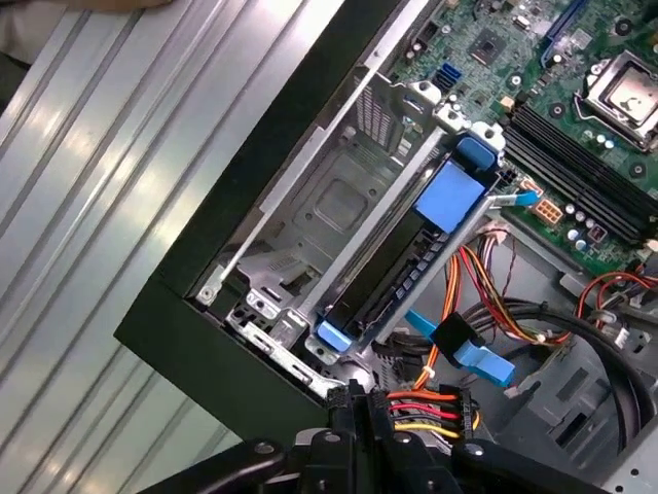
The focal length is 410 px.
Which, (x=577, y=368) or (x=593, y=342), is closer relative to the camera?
(x=593, y=342)

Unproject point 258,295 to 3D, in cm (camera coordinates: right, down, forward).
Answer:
(-3.4, 2.1, 19.7)

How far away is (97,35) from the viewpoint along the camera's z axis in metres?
0.361

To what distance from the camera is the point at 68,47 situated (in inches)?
14.44

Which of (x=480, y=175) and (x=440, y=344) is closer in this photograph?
(x=440, y=344)

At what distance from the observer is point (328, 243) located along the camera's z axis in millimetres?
350

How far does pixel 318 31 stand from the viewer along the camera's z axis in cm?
34.4

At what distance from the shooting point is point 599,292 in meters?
0.305

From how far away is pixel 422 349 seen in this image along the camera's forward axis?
278 millimetres

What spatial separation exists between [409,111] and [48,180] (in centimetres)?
34.4

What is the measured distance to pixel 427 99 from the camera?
183 millimetres

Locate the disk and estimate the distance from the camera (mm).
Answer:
(396,273), 195 mm

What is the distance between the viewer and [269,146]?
17.6 centimetres

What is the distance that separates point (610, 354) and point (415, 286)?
14.2 cm

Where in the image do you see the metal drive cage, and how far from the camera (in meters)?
[339, 216], 0.349 meters

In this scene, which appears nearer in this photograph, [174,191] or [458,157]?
[458,157]

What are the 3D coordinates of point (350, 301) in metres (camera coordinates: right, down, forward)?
(0.010, 0.024, 0.197)

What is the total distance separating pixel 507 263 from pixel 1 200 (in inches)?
18.14

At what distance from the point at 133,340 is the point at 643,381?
0.272 m
